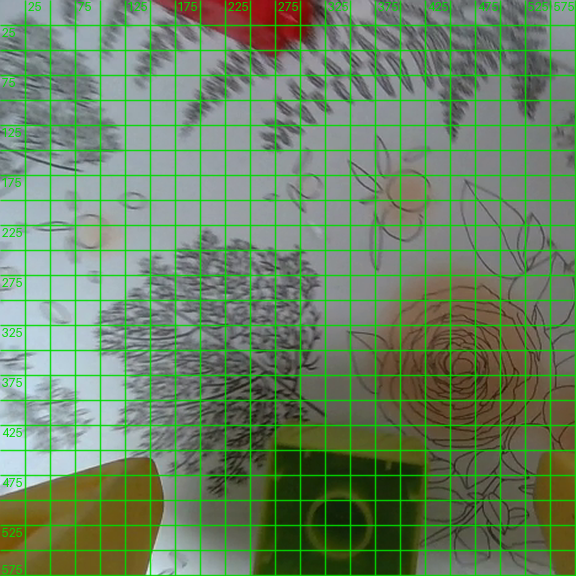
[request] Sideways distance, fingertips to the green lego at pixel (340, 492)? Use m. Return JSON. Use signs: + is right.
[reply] {"right_m": -0.002}
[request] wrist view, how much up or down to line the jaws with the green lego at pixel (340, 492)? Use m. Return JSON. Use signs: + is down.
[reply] {"down_m": 0.003}
